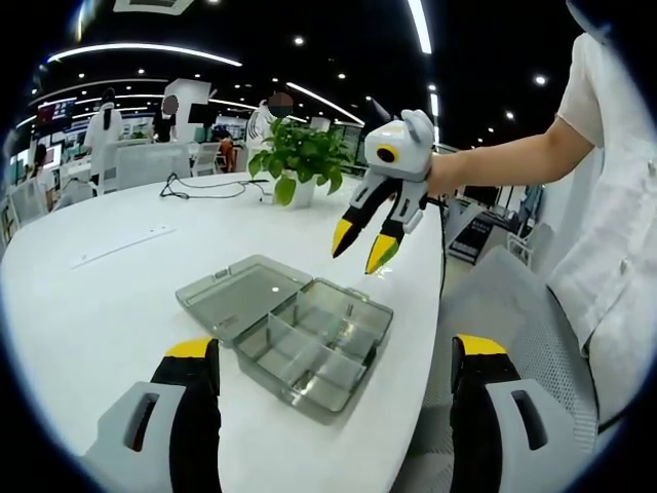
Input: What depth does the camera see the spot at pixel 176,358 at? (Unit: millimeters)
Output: Maybe 61 mm.
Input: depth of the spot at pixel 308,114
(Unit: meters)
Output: Its depth is about 4.916 m.
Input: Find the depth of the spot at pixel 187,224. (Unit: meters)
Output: Close to 0.451 m.
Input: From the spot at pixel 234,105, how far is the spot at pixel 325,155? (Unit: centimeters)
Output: approx 543.8 cm
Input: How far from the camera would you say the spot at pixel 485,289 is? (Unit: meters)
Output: Around 0.286 m.
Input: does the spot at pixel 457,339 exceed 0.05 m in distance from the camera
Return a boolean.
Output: True
